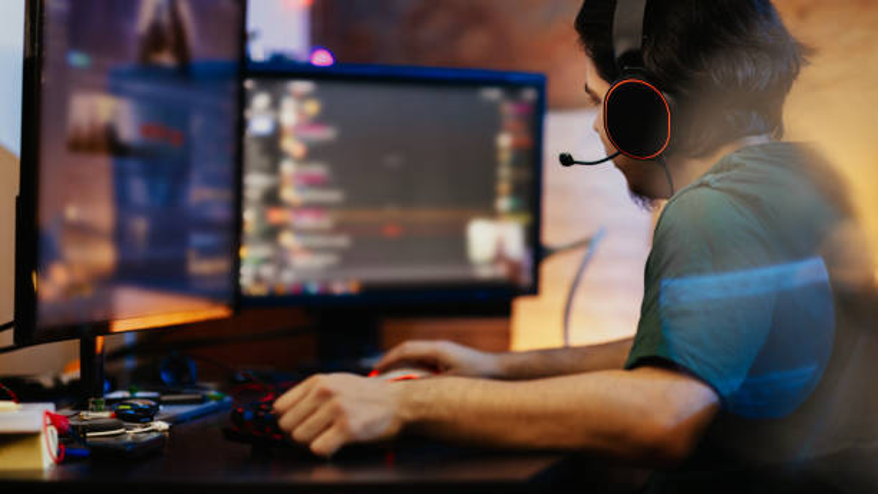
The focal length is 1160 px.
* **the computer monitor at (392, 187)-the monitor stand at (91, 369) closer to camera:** monitor stand
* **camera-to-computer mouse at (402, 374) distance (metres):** 1.52
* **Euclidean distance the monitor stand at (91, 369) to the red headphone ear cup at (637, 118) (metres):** 0.74
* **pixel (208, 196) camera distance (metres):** 1.64
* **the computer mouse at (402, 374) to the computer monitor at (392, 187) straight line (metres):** 0.61
